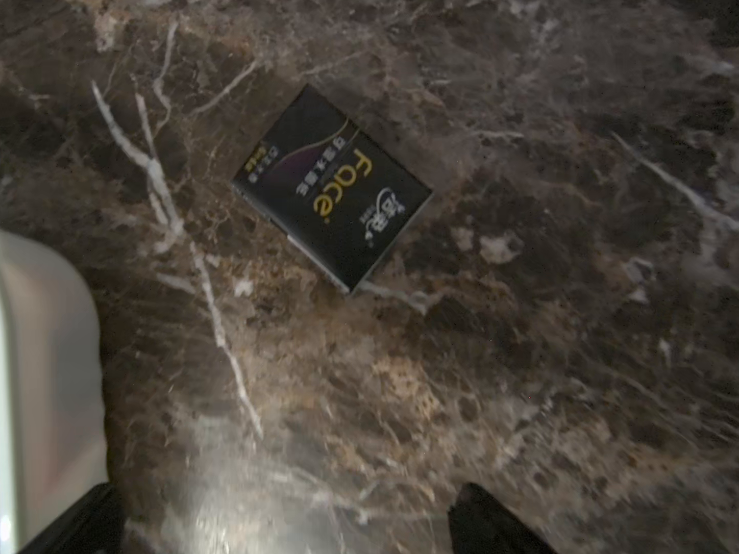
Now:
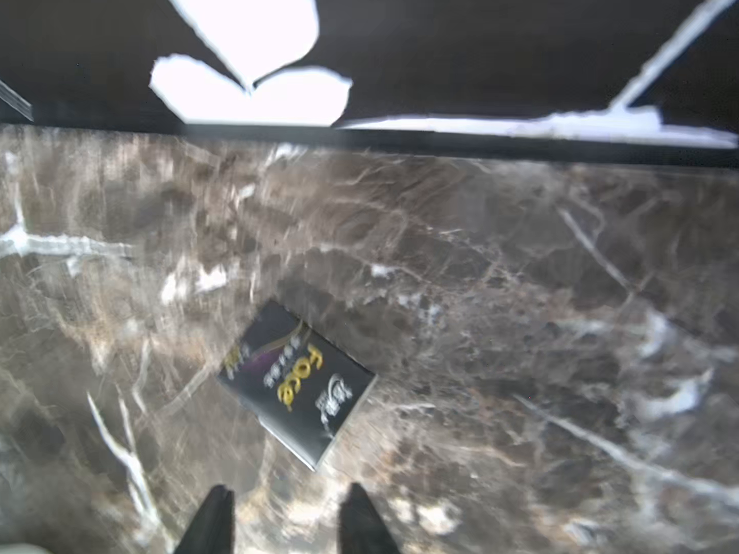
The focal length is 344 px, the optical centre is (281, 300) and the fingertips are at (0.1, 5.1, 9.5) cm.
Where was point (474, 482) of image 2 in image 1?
[546, 217]
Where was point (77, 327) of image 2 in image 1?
out of view
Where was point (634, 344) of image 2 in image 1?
out of view
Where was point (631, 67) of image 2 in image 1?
out of view
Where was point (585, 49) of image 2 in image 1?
out of view
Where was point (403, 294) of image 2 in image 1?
[518, 0]
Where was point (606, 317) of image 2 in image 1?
out of view
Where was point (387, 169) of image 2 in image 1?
out of view
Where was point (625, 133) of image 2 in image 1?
out of view
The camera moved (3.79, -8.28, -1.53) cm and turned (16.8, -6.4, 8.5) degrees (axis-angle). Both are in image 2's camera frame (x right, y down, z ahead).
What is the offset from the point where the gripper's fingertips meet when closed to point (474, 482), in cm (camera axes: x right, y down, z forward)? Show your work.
Same point in image 1: (546, 217)
Lens distortion: small, but non-square pixels can throw off triangulation
Estimated depth ≈ 15.1 cm
Right of the camera ≈ 8.5 cm
Down from the camera ≈ 7.4 cm
Offset = (right, down, depth) - fingertips = (8.5, 7.4, 15.1) - (0.1, 5.1, 9.5) = (8.4, 2.3, 5.6) cm
Between the fingers? no
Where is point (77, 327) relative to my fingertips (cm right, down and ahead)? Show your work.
Same point in image 1: out of view, so can't triangulate
Estimated depth ≈ 22.1 cm
Right of the camera = (x - centre x) · depth / focal length = (77 - 281) · 22.1 / 344 = -13.1 cm
Down from the camera = (y - centre y) · depth / focal length = (327 - 300) · 22.1 / 344 = 1.7 cm
Offset = (right, down, depth) - fingertips = (-13.1, 1.7, 22.1) - (0.1, 5.1, 9.5) = (-13.2, -3.4, 12.6) cm
Between the fingers? no
